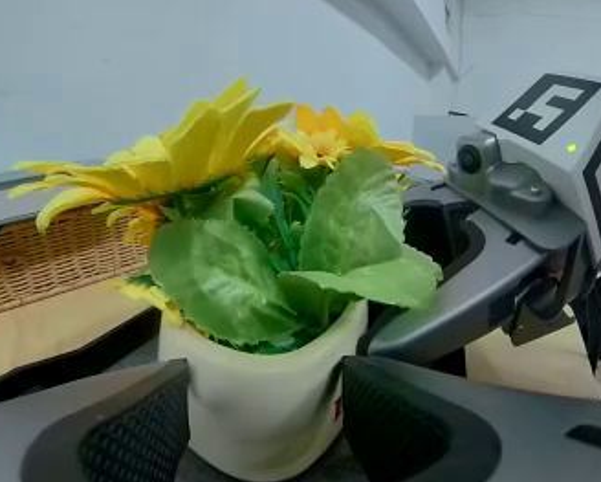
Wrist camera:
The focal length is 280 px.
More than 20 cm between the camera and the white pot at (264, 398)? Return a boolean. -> False
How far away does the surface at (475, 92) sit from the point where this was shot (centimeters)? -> 214.7 cm.
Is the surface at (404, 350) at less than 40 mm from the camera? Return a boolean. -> False
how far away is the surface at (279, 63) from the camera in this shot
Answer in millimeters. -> 602 mm.
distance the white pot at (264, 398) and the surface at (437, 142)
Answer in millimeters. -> 1083 mm.
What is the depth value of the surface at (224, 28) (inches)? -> 17.8 in.
